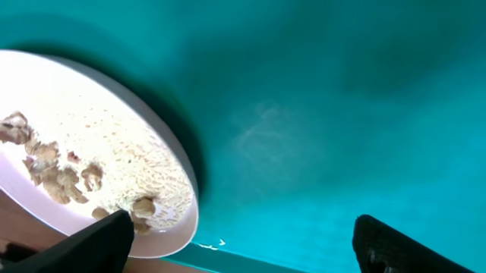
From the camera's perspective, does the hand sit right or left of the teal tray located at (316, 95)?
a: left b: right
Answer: a
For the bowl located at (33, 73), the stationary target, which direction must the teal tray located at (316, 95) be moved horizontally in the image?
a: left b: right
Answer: a
